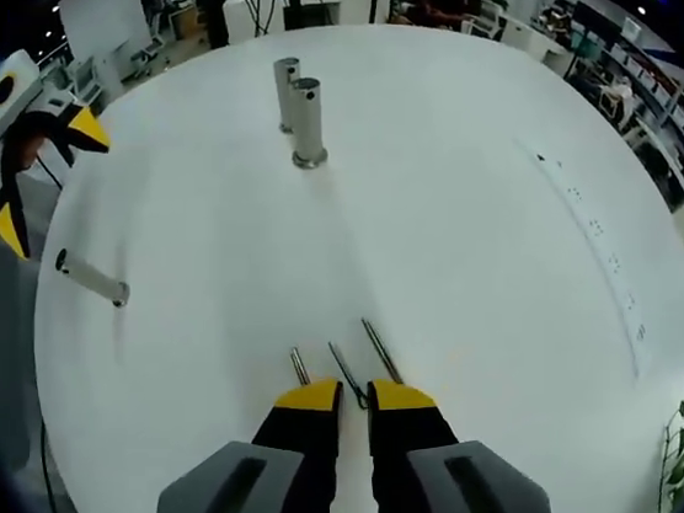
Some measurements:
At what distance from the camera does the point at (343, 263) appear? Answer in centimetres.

Its depth is about 14.9 centimetres.

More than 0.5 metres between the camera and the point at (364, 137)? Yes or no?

No.

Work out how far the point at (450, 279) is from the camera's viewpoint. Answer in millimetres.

It's roughly 145 millimetres from the lens.

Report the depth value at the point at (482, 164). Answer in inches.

Approximately 7.5 inches.

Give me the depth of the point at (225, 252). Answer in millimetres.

I'd say 151 millimetres.

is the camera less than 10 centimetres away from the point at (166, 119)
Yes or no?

No.

